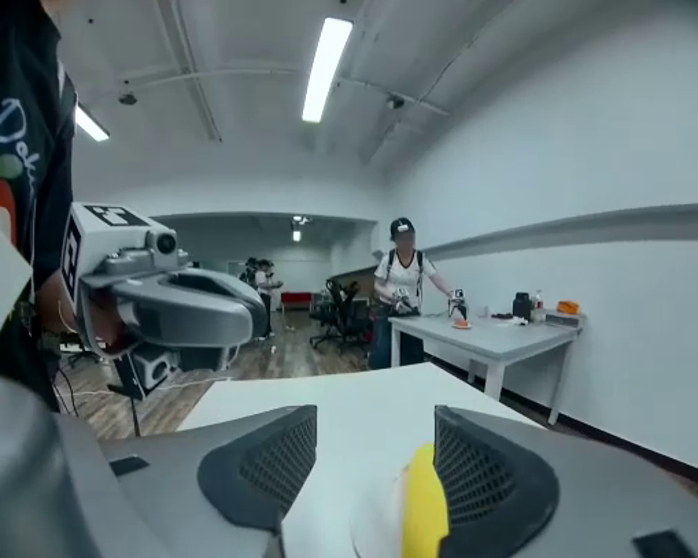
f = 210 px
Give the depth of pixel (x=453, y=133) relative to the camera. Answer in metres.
about 1.97 metres
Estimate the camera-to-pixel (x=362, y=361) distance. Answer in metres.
about 2.53 metres
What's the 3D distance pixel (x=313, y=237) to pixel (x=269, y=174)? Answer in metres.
about 3.13 metres
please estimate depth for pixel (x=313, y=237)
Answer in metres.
about 6.22 metres
